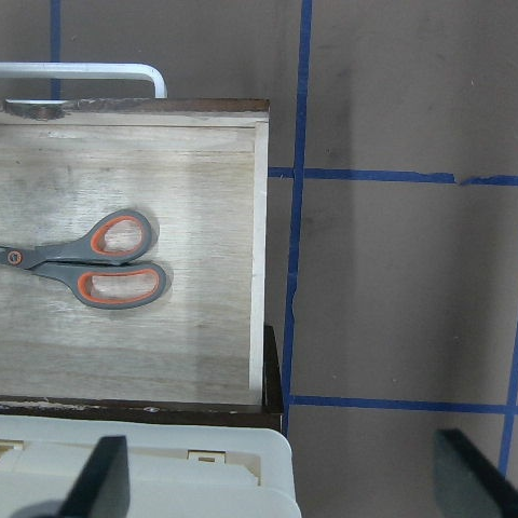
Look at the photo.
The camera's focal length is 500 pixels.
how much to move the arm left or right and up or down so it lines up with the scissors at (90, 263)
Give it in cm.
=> Left by 13.1 cm and up by 3.1 cm
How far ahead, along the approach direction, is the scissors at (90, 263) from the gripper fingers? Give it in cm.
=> 23.6 cm
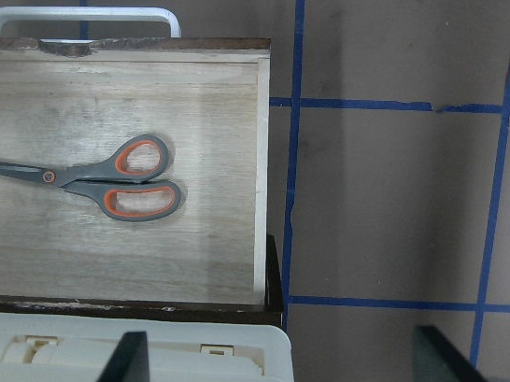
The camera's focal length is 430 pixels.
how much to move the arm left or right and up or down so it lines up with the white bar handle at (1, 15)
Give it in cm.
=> Left by 21.6 cm and up by 17.3 cm
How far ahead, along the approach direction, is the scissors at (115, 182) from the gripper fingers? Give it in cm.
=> 23.3 cm
